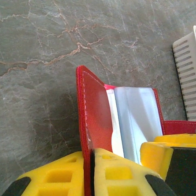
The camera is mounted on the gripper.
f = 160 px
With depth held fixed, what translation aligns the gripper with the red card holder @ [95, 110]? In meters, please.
right 0.00, then up 0.02
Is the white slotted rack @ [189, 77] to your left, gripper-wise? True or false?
false
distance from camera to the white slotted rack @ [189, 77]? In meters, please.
0.26
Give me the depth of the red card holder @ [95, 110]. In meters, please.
0.11
